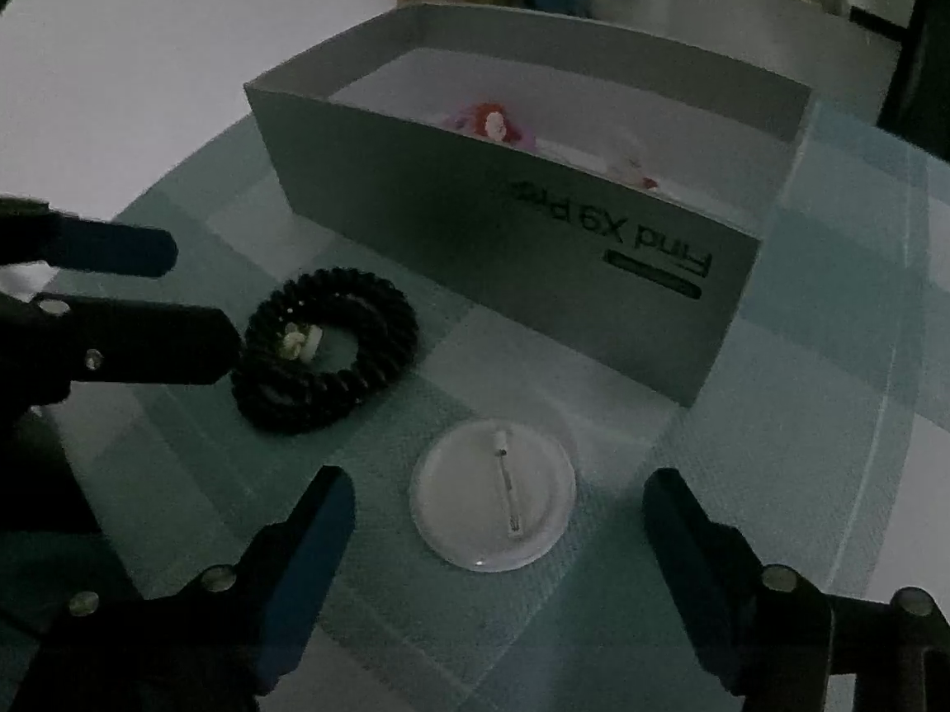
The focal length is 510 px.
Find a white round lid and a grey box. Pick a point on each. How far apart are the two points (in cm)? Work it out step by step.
White round lid: pixel (494, 484), depth ~ 12.5 cm
Grey box: pixel (632, 276), depth ~ 11.4 cm
Gap in the image plane ~ 6.0 cm
Depth gap = 12.5 - 11.4 = 1.1 cm
Distance = sqrt(gap in the image plane**2 + depth gap**2) = sqrt(6.0**2 + 1.1**2) = 6.1 cm
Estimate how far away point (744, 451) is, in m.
0.125
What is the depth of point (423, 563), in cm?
11.5
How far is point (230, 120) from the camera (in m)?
0.895
